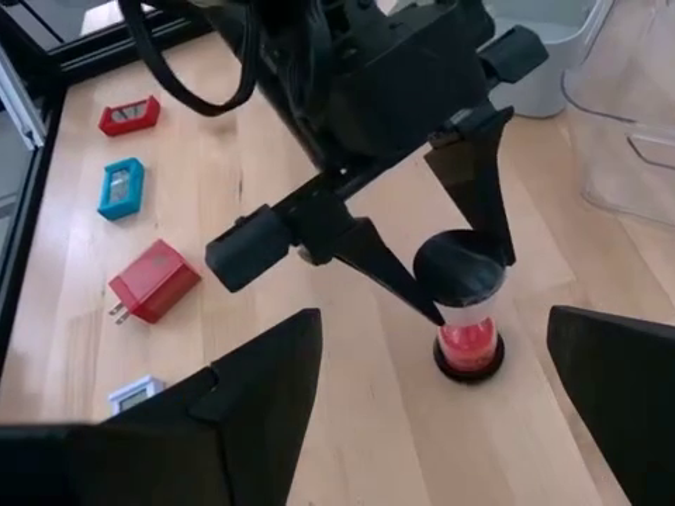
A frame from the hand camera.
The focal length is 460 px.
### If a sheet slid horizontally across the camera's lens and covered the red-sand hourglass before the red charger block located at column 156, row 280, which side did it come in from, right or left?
Right

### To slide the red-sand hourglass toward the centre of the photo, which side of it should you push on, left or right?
Right

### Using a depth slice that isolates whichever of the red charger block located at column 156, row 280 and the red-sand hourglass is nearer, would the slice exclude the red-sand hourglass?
No

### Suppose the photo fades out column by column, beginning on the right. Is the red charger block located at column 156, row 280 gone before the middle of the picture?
No

